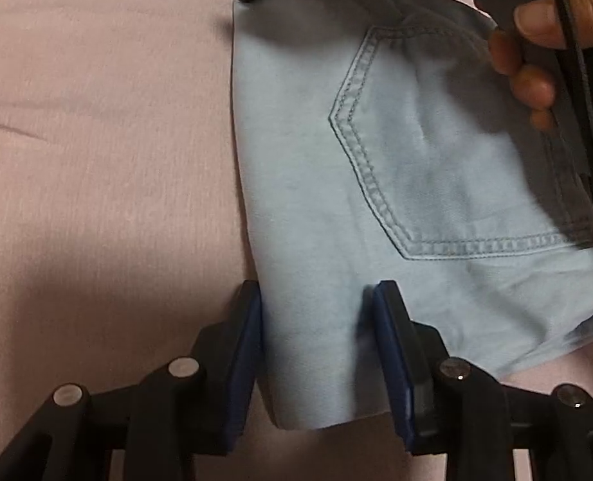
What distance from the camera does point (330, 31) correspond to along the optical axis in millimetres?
138

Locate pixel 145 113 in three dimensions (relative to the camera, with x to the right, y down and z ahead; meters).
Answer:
(-0.053, -0.042, 0.124)

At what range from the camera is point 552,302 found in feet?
0.399

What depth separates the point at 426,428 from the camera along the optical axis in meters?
0.067

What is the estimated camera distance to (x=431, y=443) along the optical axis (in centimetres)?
6.7

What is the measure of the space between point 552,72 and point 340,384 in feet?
0.393

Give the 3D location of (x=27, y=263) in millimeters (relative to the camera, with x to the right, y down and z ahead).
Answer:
(-77, 9, 94)

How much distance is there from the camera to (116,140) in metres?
0.117

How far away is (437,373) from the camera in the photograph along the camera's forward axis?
7.7cm

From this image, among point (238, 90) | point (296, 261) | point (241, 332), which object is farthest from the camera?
point (238, 90)

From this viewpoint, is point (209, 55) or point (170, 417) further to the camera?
point (209, 55)

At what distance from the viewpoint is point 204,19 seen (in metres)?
0.149

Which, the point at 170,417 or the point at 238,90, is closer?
the point at 170,417

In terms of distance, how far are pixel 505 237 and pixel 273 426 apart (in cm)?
10.1

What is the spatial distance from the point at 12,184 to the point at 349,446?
12.8 centimetres

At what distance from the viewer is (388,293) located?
10.7cm

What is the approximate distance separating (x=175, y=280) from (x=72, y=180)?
45 mm

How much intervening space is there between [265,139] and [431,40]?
0.269ft

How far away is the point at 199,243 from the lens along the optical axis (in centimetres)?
11.4

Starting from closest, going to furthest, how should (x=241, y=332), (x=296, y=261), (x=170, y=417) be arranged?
(x=170, y=417), (x=241, y=332), (x=296, y=261)

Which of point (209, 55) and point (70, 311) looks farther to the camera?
point (209, 55)

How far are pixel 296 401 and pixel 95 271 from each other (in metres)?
0.066

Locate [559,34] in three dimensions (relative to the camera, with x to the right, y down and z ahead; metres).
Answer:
(0.074, -0.056, 0.082)
